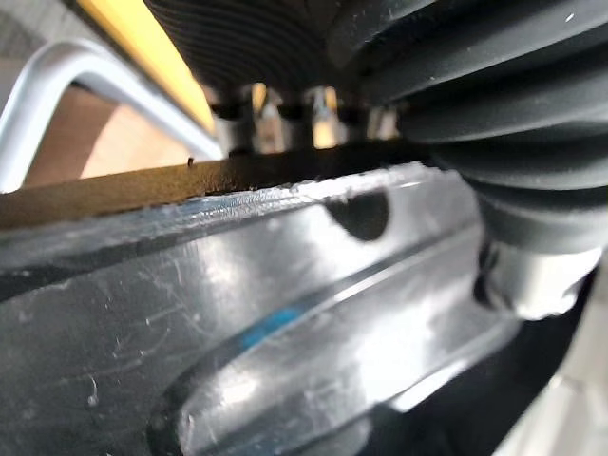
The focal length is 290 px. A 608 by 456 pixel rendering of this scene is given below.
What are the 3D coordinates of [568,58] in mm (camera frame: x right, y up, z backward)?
(51, 36, -57)

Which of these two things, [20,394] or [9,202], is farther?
[20,394]

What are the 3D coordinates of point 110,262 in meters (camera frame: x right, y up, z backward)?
(-0.049, -0.006, -0.069)

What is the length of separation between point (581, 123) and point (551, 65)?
0.016m

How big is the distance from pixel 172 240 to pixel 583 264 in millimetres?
146

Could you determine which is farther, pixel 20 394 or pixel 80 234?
pixel 20 394

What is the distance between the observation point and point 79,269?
2.62 inches

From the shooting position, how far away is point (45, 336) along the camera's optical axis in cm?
7.5

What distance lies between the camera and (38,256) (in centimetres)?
5.6

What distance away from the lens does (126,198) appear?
4.6 cm

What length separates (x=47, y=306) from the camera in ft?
0.229

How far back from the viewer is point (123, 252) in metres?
0.069

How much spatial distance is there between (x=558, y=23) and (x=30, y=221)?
0.092 m

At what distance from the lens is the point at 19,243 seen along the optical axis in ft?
0.131

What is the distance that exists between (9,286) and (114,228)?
4.0 centimetres

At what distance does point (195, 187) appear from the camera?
0.162 feet

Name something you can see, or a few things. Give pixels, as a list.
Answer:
- glossy shell [286, 323]
